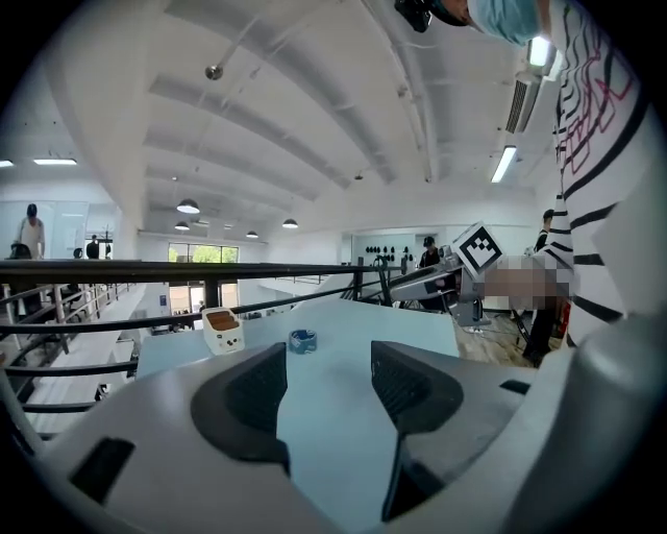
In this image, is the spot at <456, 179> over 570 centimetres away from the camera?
no

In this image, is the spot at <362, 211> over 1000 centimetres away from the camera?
no

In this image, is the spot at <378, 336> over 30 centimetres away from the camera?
yes

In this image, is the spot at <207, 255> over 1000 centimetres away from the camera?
no

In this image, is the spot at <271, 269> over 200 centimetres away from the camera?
no

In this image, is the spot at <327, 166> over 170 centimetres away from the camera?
yes

